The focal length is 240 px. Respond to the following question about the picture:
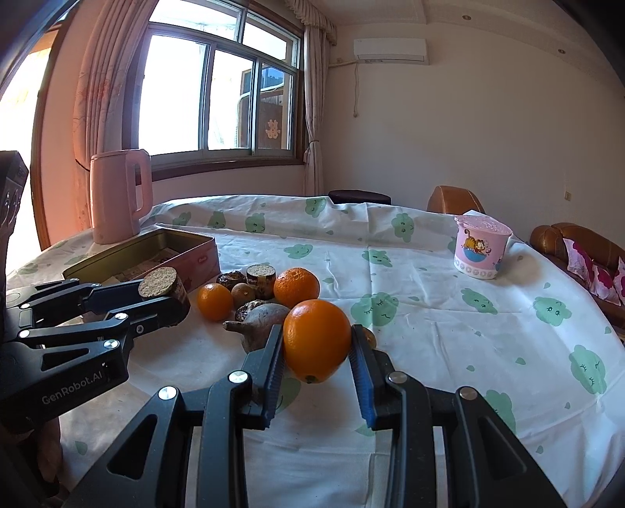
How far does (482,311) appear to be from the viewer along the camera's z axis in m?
0.238

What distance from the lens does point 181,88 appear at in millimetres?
1026

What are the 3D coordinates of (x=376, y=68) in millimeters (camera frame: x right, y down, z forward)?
(654, -2138, 1827)

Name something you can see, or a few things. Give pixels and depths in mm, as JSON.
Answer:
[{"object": "lidded pink cup", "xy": [481, 250], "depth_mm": 299}]

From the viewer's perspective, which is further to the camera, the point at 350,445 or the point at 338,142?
the point at 338,142

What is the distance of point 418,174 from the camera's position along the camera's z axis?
2131 mm

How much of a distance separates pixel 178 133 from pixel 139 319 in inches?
62.38

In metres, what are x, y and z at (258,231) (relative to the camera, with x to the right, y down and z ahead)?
(-0.112, -0.074, 0.460)

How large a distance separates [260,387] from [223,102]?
195.8 centimetres

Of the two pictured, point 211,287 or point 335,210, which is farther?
point 335,210

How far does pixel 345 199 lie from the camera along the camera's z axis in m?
2.013

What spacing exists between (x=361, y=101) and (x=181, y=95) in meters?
1.816

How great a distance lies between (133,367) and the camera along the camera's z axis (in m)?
0.144

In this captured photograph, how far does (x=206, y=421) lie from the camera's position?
51mm

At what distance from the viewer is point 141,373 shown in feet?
0.465

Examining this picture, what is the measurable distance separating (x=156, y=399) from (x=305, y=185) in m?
2.500

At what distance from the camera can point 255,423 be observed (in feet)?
0.200

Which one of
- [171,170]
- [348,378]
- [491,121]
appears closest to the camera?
[348,378]
